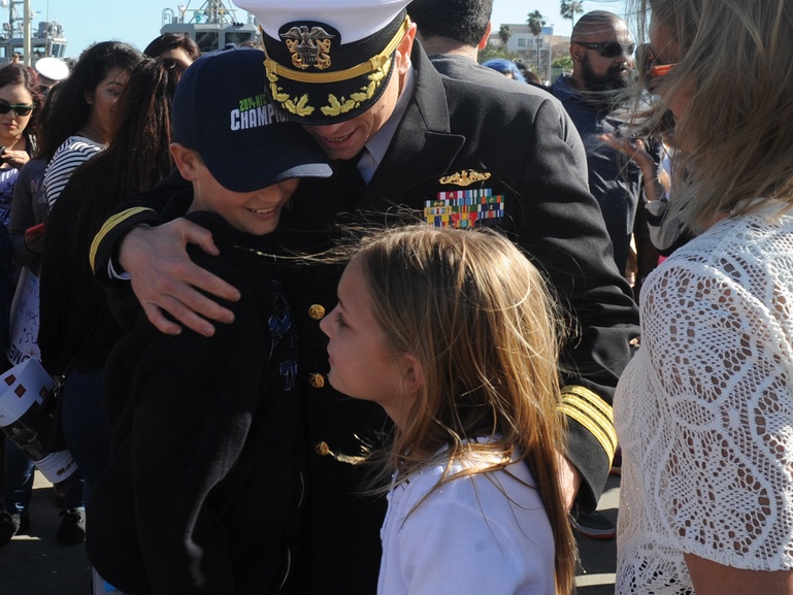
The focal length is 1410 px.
Question: What's the 3D distance the navy blue baseball cap at (x=240, y=123) to the boy wearing baseball cap at (x=216, y=387)?
Answer: ~35 centimeters

